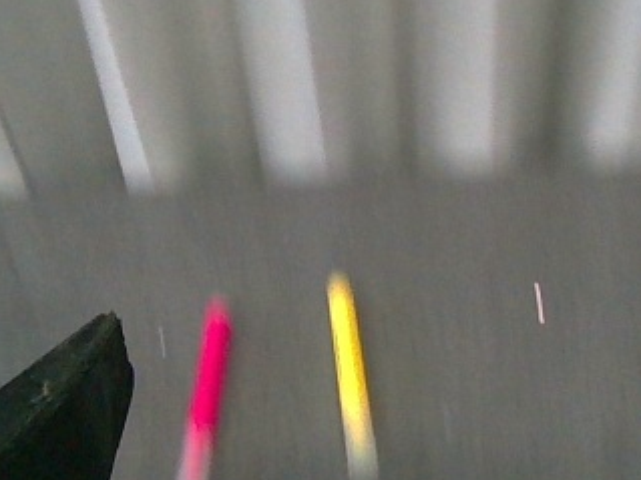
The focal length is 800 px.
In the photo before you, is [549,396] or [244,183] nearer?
[549,396]

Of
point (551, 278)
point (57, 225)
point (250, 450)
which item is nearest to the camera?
point (250, 450)

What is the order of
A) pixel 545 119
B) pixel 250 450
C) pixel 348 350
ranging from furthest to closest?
pixel 545 119 → pixel 348 350 → pixel 250 450

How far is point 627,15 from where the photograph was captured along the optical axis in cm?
58.7

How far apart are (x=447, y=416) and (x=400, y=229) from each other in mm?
162

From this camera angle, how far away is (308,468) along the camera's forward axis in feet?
1.35

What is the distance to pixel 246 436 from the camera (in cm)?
43.0

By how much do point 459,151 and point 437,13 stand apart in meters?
0.11

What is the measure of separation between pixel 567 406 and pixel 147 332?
24.9cm

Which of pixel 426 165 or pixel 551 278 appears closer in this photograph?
pixel 551 278

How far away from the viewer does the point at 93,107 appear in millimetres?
652

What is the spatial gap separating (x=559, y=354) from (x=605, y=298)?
5.9 cm

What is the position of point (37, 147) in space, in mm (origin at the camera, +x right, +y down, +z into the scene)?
(-236, -78, 683)

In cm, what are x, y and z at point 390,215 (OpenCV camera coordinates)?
(5.0, -1.8, 56.6)

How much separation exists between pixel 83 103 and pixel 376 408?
36.4 centimetres

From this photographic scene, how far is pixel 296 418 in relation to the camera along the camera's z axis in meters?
0.43

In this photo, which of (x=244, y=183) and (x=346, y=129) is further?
(x=346, y=129)

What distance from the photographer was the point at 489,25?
0.59 metres

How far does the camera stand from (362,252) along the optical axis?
1.766ft

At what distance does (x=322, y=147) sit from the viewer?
2.113 ft

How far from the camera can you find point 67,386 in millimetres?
88

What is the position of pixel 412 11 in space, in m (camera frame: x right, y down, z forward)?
(0.073, -0.181, 0.617)

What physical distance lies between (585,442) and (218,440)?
0.19 m
